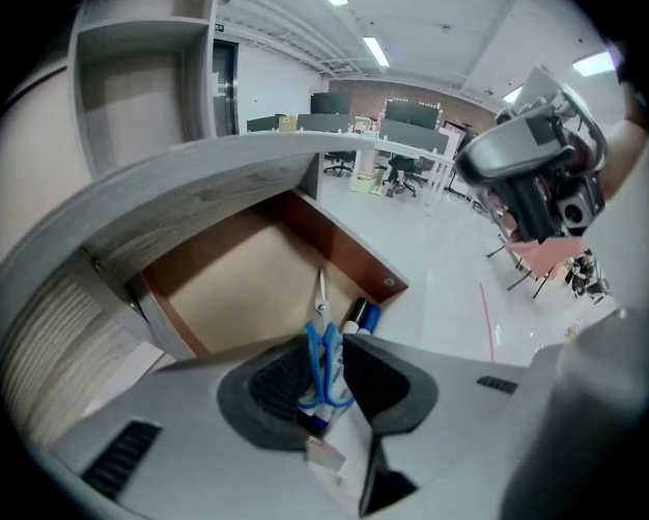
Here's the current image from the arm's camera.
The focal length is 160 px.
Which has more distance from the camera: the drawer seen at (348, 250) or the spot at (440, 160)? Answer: The spot at (440, 160)
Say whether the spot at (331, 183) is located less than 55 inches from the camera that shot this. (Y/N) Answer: N
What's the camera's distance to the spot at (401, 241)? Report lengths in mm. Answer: 1177 millimetres
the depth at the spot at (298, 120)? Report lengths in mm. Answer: 1486 millimetres
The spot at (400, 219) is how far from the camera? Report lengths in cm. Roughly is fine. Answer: 143 centimetres
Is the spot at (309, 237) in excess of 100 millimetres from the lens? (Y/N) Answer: Y
